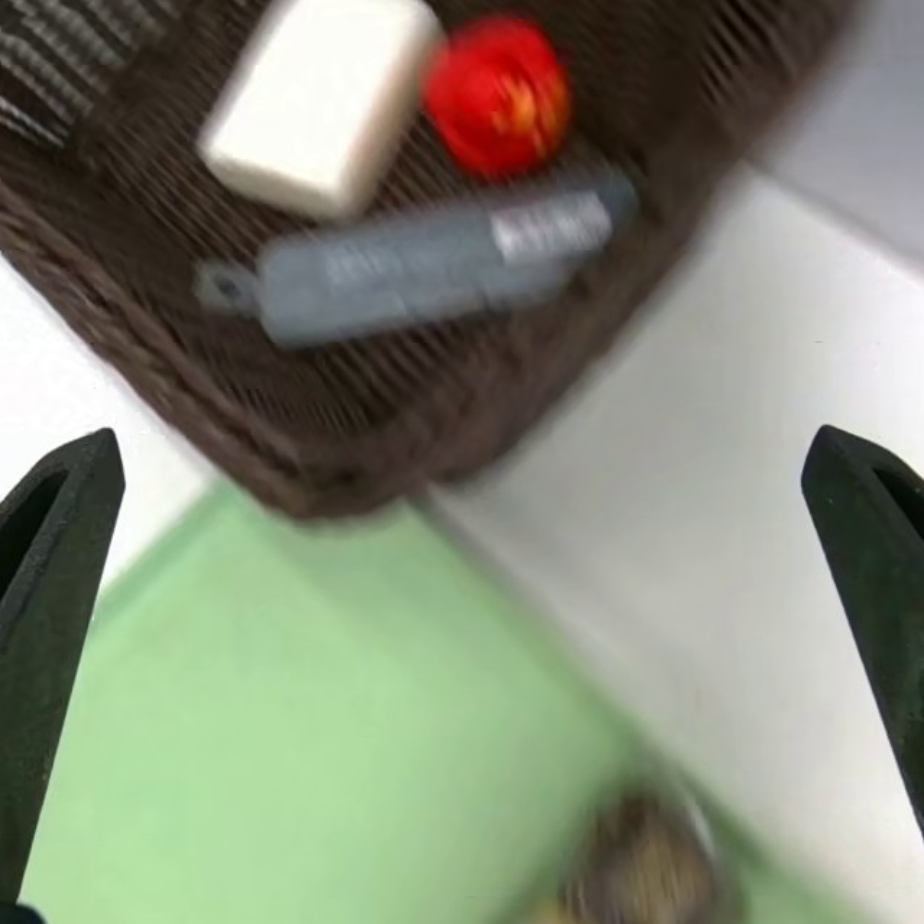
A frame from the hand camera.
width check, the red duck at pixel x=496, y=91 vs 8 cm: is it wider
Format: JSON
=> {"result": false}
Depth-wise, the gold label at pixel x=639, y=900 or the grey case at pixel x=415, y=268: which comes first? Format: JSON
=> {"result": "gold label"}
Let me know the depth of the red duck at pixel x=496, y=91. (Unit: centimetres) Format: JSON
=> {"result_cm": 31.0}
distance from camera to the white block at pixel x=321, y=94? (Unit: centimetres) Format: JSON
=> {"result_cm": 32.6}
